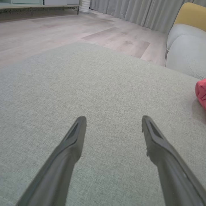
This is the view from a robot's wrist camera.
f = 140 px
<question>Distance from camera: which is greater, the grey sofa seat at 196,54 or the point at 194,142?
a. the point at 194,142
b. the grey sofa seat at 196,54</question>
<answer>b</answer>
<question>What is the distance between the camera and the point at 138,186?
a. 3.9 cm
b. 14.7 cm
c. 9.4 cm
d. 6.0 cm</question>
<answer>b</answer>
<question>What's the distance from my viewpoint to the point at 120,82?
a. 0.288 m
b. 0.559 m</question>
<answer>a</answer>
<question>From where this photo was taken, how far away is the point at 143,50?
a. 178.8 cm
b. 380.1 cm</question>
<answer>a</answer>
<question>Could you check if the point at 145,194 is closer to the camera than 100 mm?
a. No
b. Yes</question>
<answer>a</answer>
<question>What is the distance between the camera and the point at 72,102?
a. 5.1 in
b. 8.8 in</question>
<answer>b</answer>
